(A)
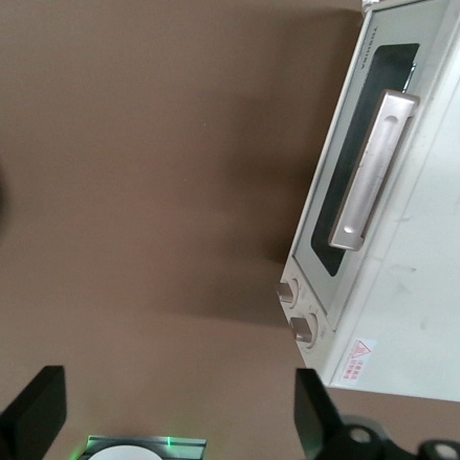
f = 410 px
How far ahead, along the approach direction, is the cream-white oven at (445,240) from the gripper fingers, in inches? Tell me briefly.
7.3 inches in the pointing direction.
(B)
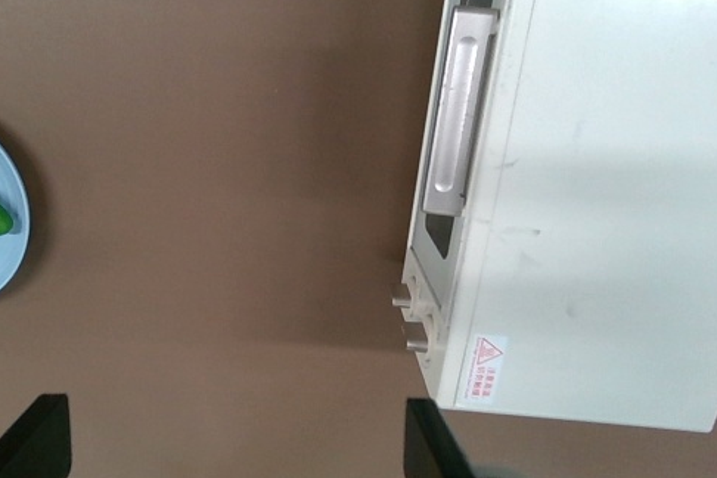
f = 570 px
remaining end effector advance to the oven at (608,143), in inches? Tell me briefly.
7.9 inches along the approach axis.
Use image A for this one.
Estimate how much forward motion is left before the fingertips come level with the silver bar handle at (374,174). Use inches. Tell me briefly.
7.2 inches from the fingertips.
